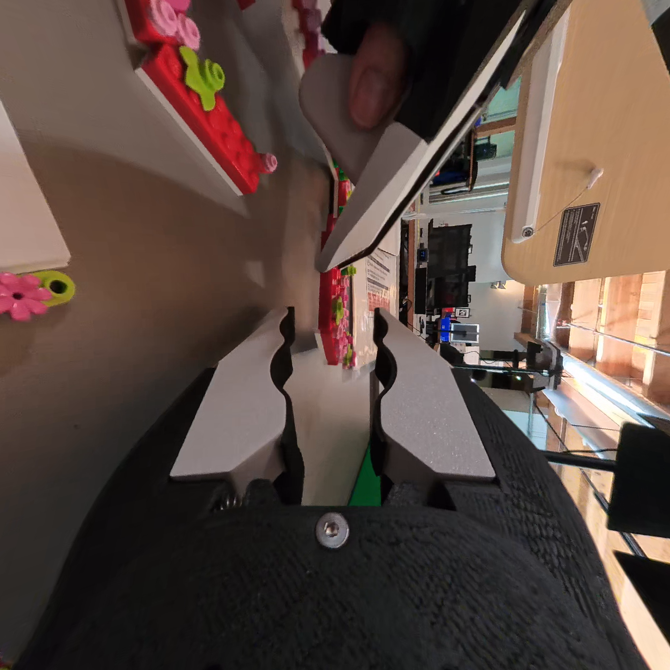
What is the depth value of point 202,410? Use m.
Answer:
Roughly 0.079 m.
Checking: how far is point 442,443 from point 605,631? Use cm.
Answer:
Roughly 3.5 cm.
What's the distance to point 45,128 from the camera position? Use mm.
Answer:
Roughly 67 mm.
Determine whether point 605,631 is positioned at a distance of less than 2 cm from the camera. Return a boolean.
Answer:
False
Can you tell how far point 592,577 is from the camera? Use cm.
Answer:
Roughly 4.7 cm.
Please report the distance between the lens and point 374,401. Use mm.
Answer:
Roughly 371 mm.
